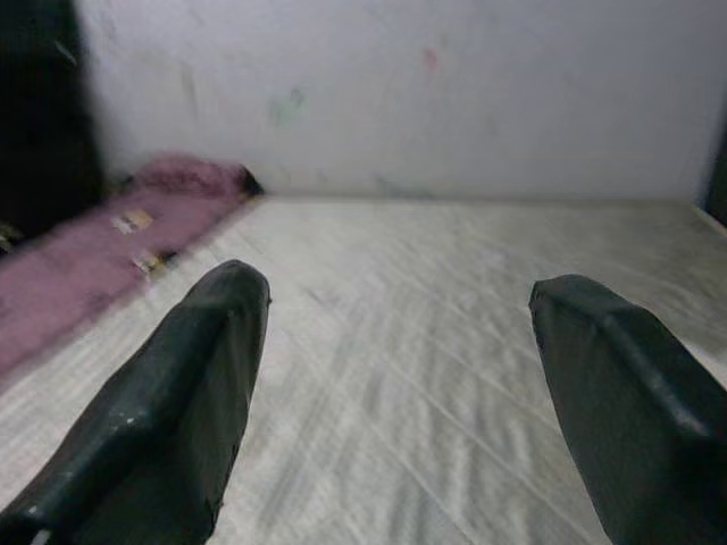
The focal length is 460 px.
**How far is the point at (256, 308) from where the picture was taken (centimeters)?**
9.2

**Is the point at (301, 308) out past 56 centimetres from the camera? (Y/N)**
Y

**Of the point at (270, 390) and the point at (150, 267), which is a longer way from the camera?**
point at (150, 267)

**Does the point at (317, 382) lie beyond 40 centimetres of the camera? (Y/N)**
Y

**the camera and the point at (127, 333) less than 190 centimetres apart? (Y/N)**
Y

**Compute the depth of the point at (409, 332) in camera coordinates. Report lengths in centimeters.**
81.4

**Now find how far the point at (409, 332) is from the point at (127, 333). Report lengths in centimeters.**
53.1

